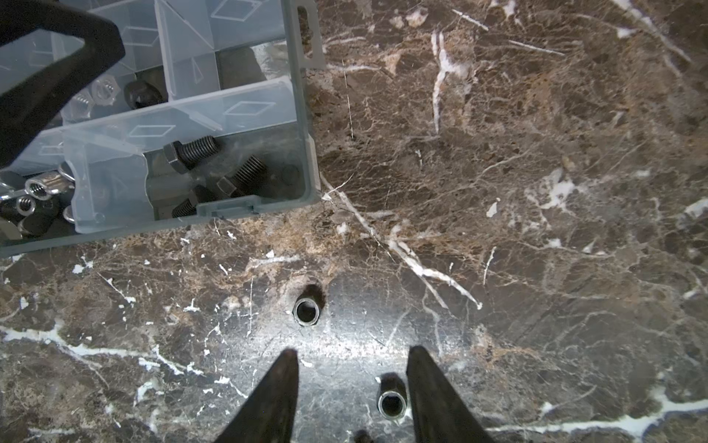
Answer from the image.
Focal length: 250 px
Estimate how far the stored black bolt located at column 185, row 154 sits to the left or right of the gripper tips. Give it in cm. left by 12.9cm
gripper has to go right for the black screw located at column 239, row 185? nope
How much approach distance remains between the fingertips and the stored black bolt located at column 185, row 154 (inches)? approx. 5.0in
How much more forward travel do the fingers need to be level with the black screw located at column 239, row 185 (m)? approx. 0.113m
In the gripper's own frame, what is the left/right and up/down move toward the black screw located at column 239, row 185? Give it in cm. left by 8.6cm, up by 2.6cm
